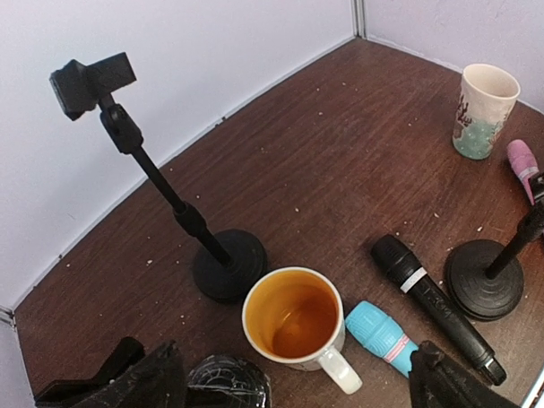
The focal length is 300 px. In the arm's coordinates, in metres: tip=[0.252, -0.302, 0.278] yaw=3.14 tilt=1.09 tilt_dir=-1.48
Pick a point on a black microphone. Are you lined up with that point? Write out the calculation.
Black microphone: at (397, 262)
Going straight down, the gripper lands at: (337, 389)
Gap right in the picture ≈ 0.079 m
Gap up in the picture ≈ 0.135 m
Picture right, in the arm's axes = (cos(yaw), sin(yaw)) = (cos(3.14), sin(3.14)) = (-1.000, 0.002)
Picture up, in the arm's axes = (-sin(yaw), cos(yaw)) = (-0.002, -1.000)
Move = gap right · picture right + gap up · picture up = 0.079 · (-1.000, 0.002) + 0.135 · (-0.002, -1.000) = (-0.079, -0.135) m
New position = tip + move = (0.252, -0.302) + (-0.079, -0.135) = (0.173, -0.437) m
Distance to move = √((-0.079)² + (-0.135)²) = 0.156 m
Lined up (within 0.02 m)? 0.156 ≥ 0.02, so no
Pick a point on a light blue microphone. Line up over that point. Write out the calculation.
Light blue microphone: at (377, 332)
Going straight down, the gripper lands at: (337, 389)
Gap right in the picture ≈ 0.047 m
Gap up in the picture ≈ 0.056 m
Picture right, in the arm's axes = (cos(yaw), sin(yaw)) = (cos(3.14), sin(3.14)) = (-1.000, 0.002)
Picture up, in the arm's axes = (-sin(yaw), cos(yaw)) = (-0.002, -1.000)
Move = gap right · picture right + gap up · picture up = 0.047 · (-1.000, 0.002) + 0.056 · (-0.002, -1.000) = (-0.047, -0.056) m
New position = tip + move = (0.252, -0.302) + (-0.047, -0.056) = (0.205, -0.358) m
Distance to move = √((-0.047)² + (-0.056)²) = 0.073 m
Lined up already (within 0.02 m)? 0.073 ≥ 0.02, so no
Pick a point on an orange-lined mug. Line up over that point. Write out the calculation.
Orange-lined mug: at (293, 318)
Going straight down, the gripper lands at: (337, 389)
Gap right in the picture ≈ -0.049 m
Gap up in the picture ≈ 0.087 m
Picture right, in the arm's axes = (cos(yaw), sin(yaw)) = (cos(3.14), sin(3.14)) = (-1.000, 0.002)
Picture up, in the arm's axes = (-sin(yaw), cos(yaw)) = (-0.002, -1.000)
Move = gap right · picture right + gap up · picture up = -0.049 · (-1.000, 0.002) + 0.087 · (-0.002, -1.000) = (0.049, -0.087) m
New position = tip + move = (0.252, -0.302) + (0.049, -0.087) = (0.301, -0.389) m
Distance to move = √(0.049² + (-0.087)²) = 0.100 m
Lined up already (within 0.02 m)? 0.100 ≥ 0.02, so no
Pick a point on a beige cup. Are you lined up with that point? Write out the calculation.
Beige cup: at (493, 101)
Going straight down, the gripper lands at: (337, 389)
Gap right in the picture ≈ 0.251 m
Gap up in the picture ≈ 0.303 m
Picture right, in the arm's axes = (cos(yaw), sin(yaw)) = (cos(3.14), sin(3.14)) = (-1.000, 0.002)
Picture up, in the arm's axes = (-sin(yaw), cos(yaw)) = (-0.002, -1.000)
Move = gap right · picture right + gap up · picture up = 0.251 · (-1.000, 0.002) + 0.303 · (-0.002, -1.000) = (-0.252, -0.302) m
New position = tip + move = (0.252, -0.302) + (-0.252, -0.302) = (0.000, -0.604) m
Distance to move = √((-0.252)² + (-0.302)²) = 0.393 m
Lined up (within 0.02 m)? 0.393 ≥ 0.02, so no
